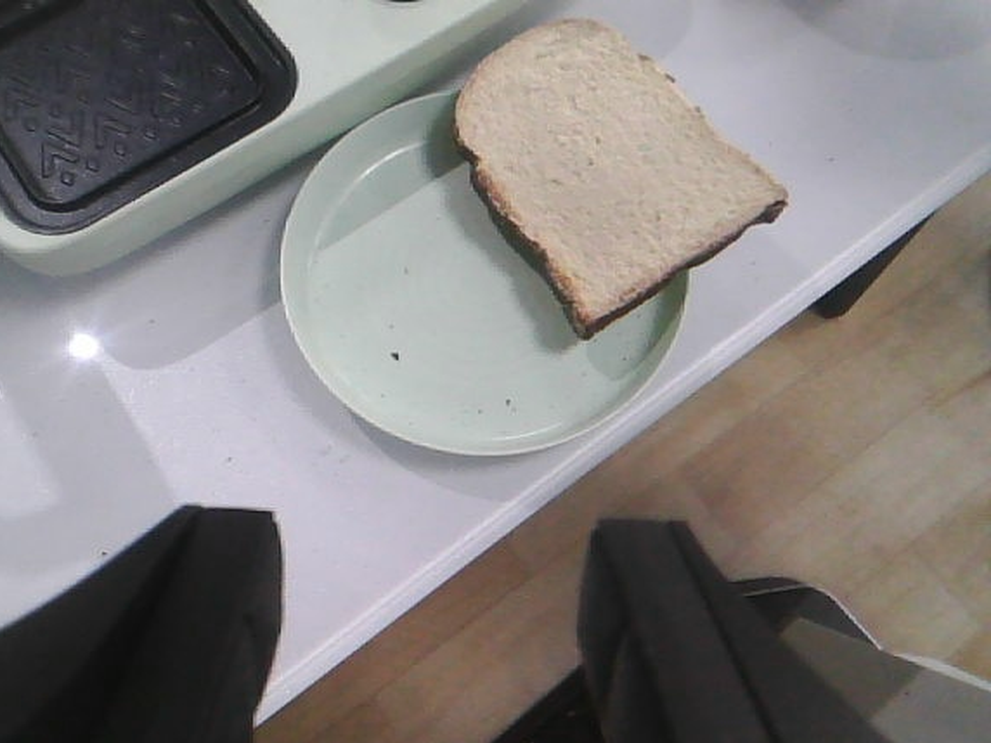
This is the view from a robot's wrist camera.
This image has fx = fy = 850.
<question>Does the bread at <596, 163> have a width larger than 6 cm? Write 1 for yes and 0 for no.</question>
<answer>1</answer>
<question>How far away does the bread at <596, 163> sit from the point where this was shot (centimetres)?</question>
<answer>39.7 cm.</answer>
